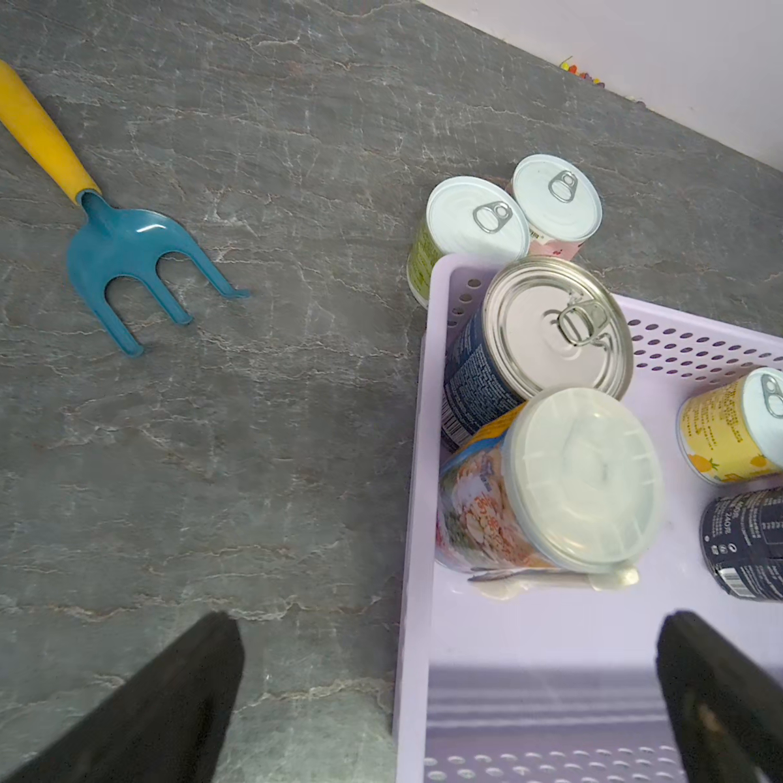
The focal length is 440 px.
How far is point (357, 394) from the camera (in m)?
0.297
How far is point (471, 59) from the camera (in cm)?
45.3
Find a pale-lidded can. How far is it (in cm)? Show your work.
Location: (473, 221)
Edge pixels: (408, 257), (516, 202)
Span in pixels = √((516 − 408)² + (257 − 202)²) = 121 px
True span ≈ 8.5 cm
Depth = focal length × true span ÷ span in pixels = 440 × 8.5 ÷ 121 = 30.9 cm
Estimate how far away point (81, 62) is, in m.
0.318
